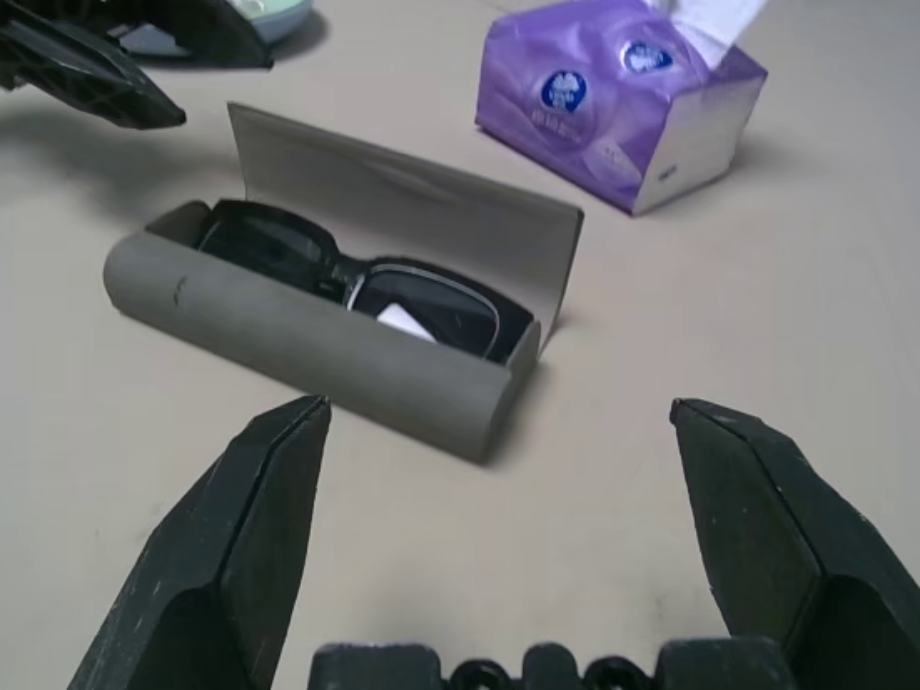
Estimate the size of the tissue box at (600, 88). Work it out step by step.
Physical size ~ 15.1 cm
Endpoints: (489, 31), (732, 155)
Size in the image = sqrt((732 - 489)**2 + (155 - 31)**2) = 273 px
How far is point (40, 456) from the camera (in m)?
0.196
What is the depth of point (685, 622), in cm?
17.8
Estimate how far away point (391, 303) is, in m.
0.234
